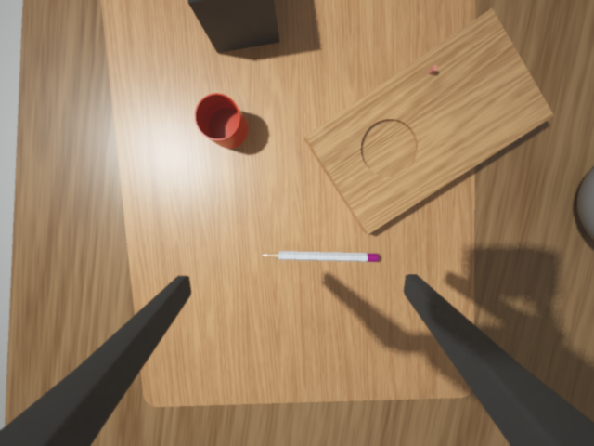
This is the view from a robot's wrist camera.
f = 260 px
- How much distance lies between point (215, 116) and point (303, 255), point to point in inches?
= 6
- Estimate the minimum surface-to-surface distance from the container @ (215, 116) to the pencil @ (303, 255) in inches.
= 4
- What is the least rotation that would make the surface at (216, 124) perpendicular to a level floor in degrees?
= 90
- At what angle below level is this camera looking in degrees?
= 85
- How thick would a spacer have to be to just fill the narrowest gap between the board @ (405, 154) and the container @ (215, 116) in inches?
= 2
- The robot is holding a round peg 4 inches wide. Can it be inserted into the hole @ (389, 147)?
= Nope
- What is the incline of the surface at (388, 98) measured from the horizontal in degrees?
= 0
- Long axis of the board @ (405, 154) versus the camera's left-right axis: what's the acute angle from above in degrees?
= 33
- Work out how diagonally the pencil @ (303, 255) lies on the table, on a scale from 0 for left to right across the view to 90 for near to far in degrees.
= 1
